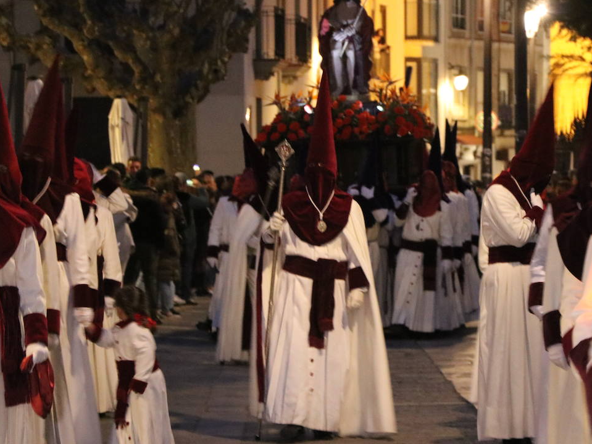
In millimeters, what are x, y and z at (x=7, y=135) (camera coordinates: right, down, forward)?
(-1573, -471, 8561)

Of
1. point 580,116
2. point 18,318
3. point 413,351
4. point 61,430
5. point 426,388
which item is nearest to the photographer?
point 18,318

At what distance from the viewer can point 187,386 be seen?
14.5 m

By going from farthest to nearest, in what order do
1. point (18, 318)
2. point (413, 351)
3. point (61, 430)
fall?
1. point (413, 351)
2. point (61, 430)
3. point (18, 318)

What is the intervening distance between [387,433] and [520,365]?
49.0 inches

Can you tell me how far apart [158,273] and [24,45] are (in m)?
13.8

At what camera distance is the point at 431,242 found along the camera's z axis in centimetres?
1872

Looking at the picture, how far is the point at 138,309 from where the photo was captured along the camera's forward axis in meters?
10.1

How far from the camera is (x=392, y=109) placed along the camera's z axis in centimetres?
2027

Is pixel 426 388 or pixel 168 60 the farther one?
pixel 168 60

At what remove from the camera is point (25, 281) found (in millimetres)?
7976

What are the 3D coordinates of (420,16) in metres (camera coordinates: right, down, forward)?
(4.93, -8.11, 61.97)

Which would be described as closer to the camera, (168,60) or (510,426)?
(510,426)

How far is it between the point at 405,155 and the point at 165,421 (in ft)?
36.6

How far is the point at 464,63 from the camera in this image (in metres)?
65.3

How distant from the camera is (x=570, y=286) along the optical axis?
310 inches

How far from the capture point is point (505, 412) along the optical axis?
10715 millimetres

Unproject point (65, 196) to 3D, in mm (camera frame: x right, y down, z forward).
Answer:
(-1550, -170, 10579)

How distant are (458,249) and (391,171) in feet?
5.51

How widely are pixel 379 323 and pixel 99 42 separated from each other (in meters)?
21.5

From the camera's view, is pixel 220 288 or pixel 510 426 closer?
pixel 510 426

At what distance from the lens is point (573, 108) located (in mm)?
35660

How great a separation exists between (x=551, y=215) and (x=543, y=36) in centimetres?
5688
